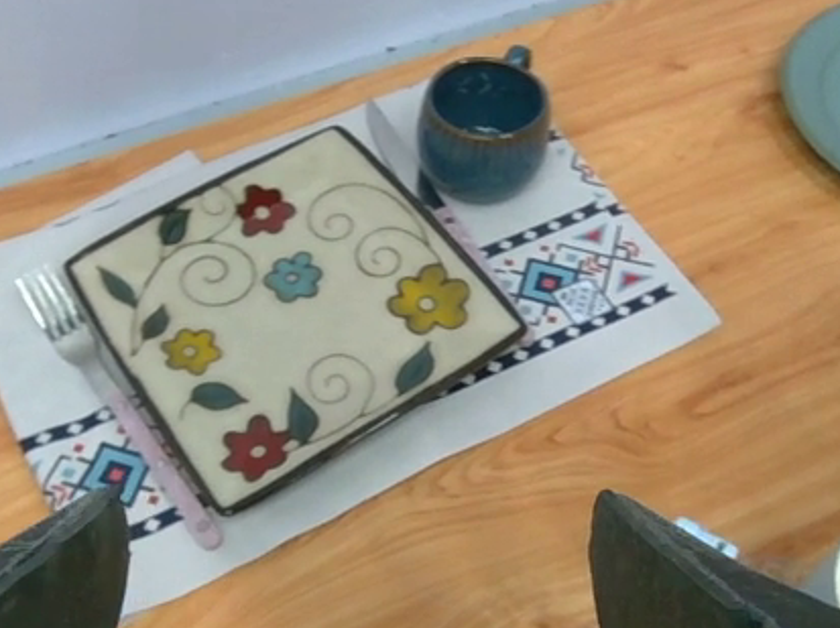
### teleop here, will the square floral plate at <293, 307> fit between the pads at 0.16 m open?
[A] No
[B] Yes
[A]

### Estimate the distance from the camera to the square floral plate at <293, 307>.
[A] 0.789 m
[B] 0.542 m
[C] 1.147 m
[B]

